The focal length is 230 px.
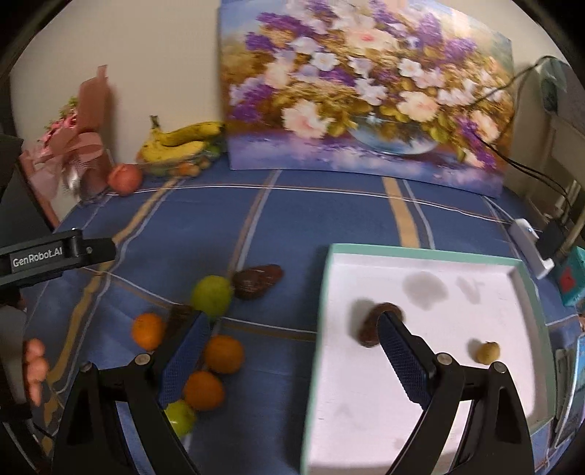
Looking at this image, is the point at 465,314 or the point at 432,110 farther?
the point at 432,110

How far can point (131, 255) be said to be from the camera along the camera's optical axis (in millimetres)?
277

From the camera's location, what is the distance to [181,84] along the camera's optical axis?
14.22 inches

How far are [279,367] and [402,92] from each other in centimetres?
43.2

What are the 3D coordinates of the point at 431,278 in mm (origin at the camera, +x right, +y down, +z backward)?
(164, 32, -224)

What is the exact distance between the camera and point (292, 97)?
12.64 inches

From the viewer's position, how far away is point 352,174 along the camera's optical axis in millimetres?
383

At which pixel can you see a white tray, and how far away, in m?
(378, 396), 0.152 m

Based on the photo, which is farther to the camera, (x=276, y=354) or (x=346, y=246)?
(x=346, y=246)

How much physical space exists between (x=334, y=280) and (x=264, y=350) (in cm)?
10.2

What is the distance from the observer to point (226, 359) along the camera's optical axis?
16.4 cm

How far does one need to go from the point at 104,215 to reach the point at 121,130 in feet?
0.96

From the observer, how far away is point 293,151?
38.1 centimetres

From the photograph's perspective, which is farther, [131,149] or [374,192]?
[131,149]

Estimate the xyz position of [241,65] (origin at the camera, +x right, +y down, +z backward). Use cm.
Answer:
(-9.0, -33.1, -29.2)

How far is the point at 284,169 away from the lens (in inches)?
15.91

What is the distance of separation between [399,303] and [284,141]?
32.4cm

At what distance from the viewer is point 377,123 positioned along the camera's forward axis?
32.1cm
